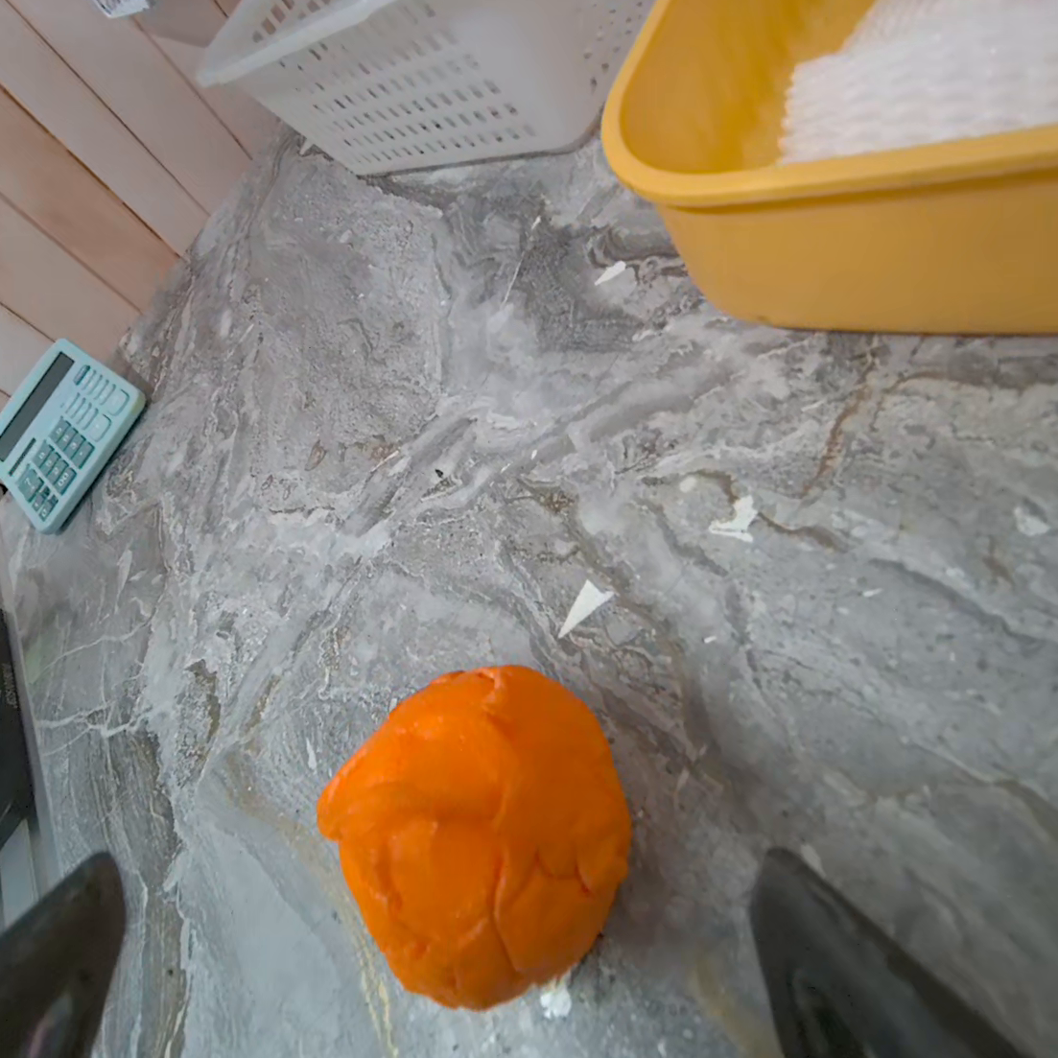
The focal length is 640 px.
Query: The orange located at (472, 811) width? Report lengths in cm.
Result: approximately 5.9 cm
